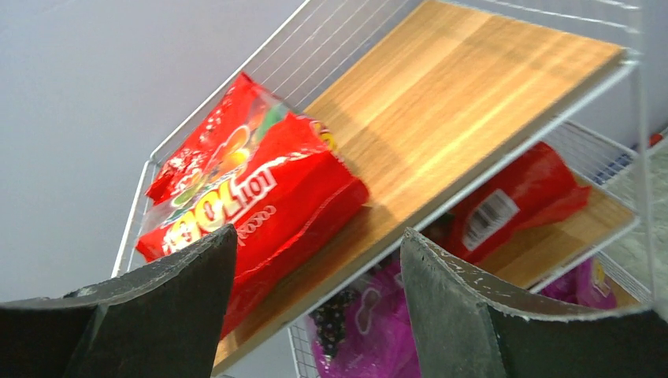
Which of the top wooden board near (441, 103) and the red snack packet near (245, 190) sits nearer to my fingertips? Tell me briefly.
Nearer: the red snack packet
